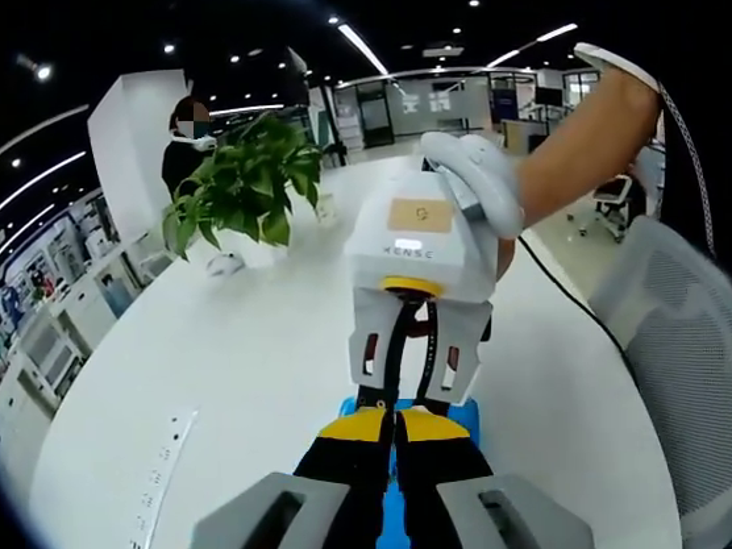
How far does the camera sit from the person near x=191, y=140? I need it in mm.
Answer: In camera coordinates, the person near x=191, y=140 has a depth of 1101 millimetres.
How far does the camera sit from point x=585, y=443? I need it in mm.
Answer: In camera coordinates, point x=585, y=443 has a depth of 168 millimetres.
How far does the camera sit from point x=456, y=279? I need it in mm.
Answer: In camera coordinates, point x=456, y=279 has a depth of 105 millimetres.
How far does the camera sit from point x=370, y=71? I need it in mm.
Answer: In camera coordinates, point x=370, y=71 has a depth of 4926 millimetres.
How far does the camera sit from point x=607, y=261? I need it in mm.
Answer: In camera coordinates, point x=607, y=261 has a depth of 1390 millimetres.
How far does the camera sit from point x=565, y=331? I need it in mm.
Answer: In camera coordinates, point x=565, y=331 has a depth of 291 millimetres.
